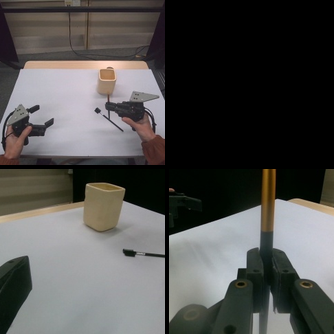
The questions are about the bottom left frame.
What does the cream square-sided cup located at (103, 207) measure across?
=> 10.1 centimeters
